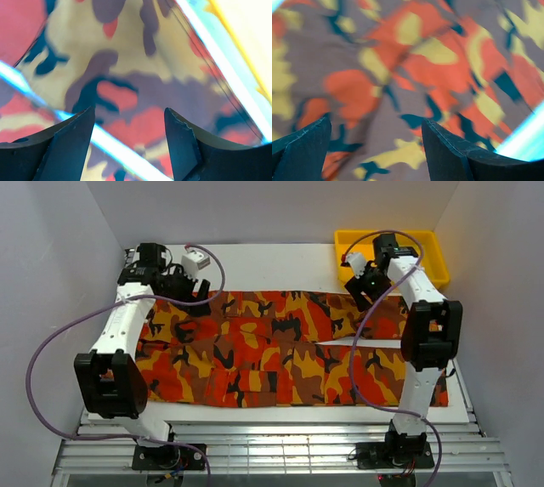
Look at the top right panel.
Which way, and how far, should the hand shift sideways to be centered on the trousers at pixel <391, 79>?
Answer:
1.8 cm to the right
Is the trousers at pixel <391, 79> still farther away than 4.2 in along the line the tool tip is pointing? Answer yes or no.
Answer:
yes
